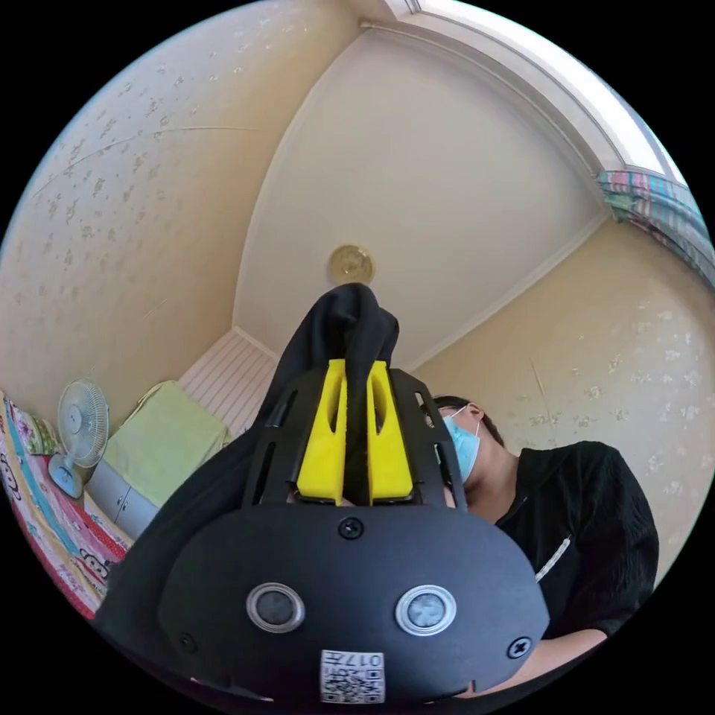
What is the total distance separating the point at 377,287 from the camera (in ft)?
5.152
